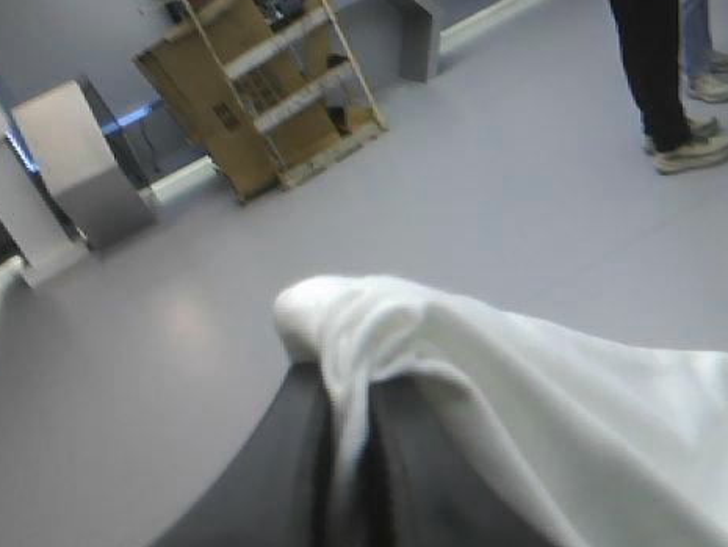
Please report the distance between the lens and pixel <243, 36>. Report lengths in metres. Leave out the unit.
4.09
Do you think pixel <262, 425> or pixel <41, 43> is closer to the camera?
pixel <262, 425>
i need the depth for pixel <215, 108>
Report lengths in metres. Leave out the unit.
4.22
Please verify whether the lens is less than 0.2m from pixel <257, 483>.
Yes.
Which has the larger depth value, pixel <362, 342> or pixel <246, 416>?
pixel <246, 416>
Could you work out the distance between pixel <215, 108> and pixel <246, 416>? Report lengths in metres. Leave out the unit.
2.14
